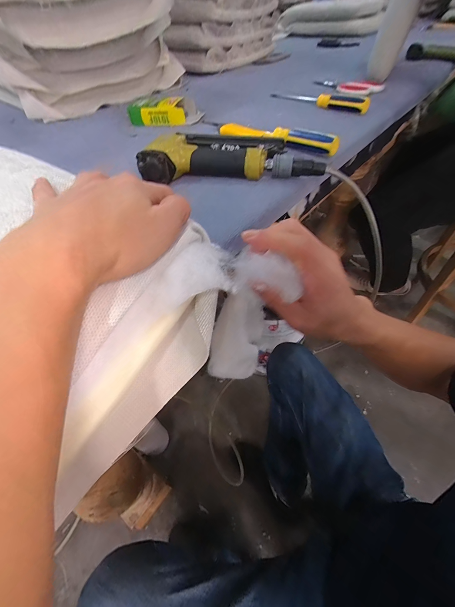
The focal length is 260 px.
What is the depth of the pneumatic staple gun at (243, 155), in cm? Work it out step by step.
Edges: (138, 171), (326, 164)
Actual size ≈ 28.6 cm
Apparent size = √((326 − 138)² + (171 − 164)²) = 188 px
Depth = focal length × actual size ÷ apparent size = 260 × 28.6 ÷ 188 = 39.6 cm
